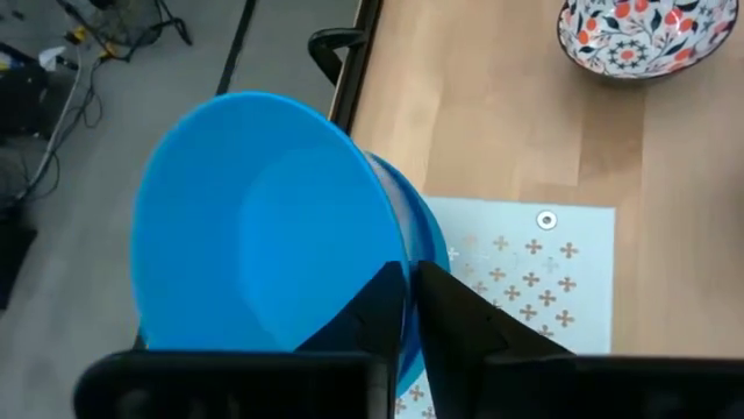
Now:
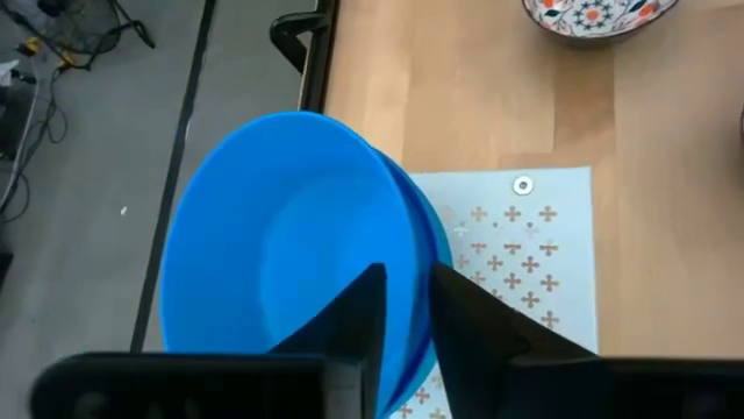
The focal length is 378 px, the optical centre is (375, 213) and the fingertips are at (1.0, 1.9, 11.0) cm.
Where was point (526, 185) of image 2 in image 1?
[549, 220]
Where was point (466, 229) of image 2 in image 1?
[487, 257]
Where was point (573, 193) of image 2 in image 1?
[596, 233]
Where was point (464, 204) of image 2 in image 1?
[487, 232]
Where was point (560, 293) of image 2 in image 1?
[575, 330]
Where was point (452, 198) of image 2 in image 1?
[476, 225]
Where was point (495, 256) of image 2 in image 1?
[513, 286]
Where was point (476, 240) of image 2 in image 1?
[495, 268]
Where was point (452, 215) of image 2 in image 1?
[474, 242]
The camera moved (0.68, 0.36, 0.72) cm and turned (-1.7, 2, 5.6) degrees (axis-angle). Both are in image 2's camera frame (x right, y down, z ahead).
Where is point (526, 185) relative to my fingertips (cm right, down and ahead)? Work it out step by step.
In image 1: (549, 220)
Lens distortion: small
Corrected for the turn = (549, 220) rotated by (1.7, -2, -5.6) degrees = (533, 193)
Shift in y = 193 − 185 = 8 px, too small to triangulate
Depth ≈ 18.5 cm
Right of the camera = (x − centre x) × depth ÷ focal length = (526 − 375) × 18.5 ÷ 378 = 7.4 cm
Down from the camera = (y − centre y) × depth ÷ focal length = (185 − 213) × 18.5 ÷ 378 = -1.4 cm
Offset = (right, down, depth) − fingertips = (7.4, -1.4, 18.5) − (1.0, 1.9, 11.0) = (6.4, -3.3, 7.5) cm
Would closing now pinch that exact spot? no
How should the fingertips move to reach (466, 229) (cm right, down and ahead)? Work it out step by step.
In image 1: (487, 257)
Lens distortion: small
Corrected for the turn = (487, 257) rotated by (1.7, -2, -5.6) degrees = (476, 235)
Shift in x = 476 − 466 = 10 px
Pixels from centre = 476 − 375 = 101 px
Depth = (focal length × move right − pixels from centre × move ahead) ÷ shift = (378 × 0.68 − 101 × 0.72) ÷ 10 = (257.04 − 72.72) ÷ 10 = 184.32 ÷ 10 = 18.4 cm
Right of the camera = (x − centre x) × depth ÷ focal length = (466 − 375) × 18.4 ÷ 378 = 4.4 cm
Down from the camera = (y − centre y) × depth ÷ focal length = (229 − 213) × 18.4 ÷ 378 = 0.8 cm
Offset = (right, down, depth) − fingertips = (4.4, 0.8, 18.4) − (1.0, 1.9, 11.0) = (3.4, -1.1, 7.4) cm
Would closing now pinch that exact spot? no
